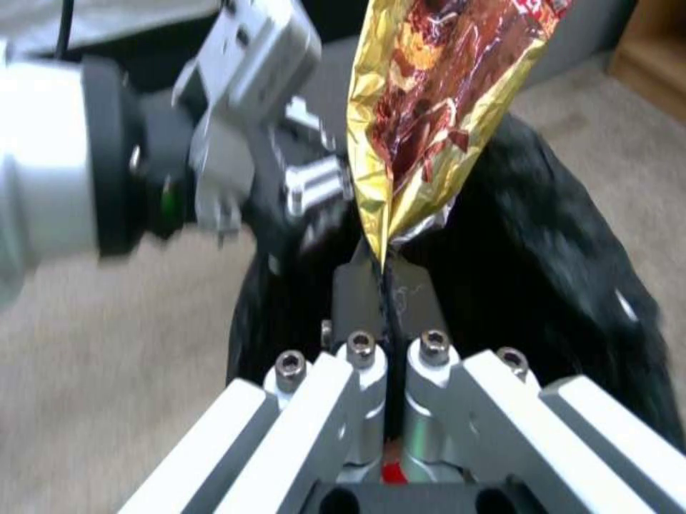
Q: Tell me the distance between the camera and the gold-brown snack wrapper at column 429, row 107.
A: 13 cm.
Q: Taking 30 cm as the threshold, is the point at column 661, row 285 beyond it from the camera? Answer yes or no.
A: Yes.
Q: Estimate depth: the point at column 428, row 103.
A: 13 cm.
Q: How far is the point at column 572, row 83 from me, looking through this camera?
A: 99 cm.
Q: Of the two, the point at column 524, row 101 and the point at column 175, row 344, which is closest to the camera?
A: The point at column 175, row 344.
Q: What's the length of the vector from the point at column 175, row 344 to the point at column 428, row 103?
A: 56 cm.
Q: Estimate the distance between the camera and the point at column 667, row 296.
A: 63 cm.
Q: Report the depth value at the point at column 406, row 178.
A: 13 cm.
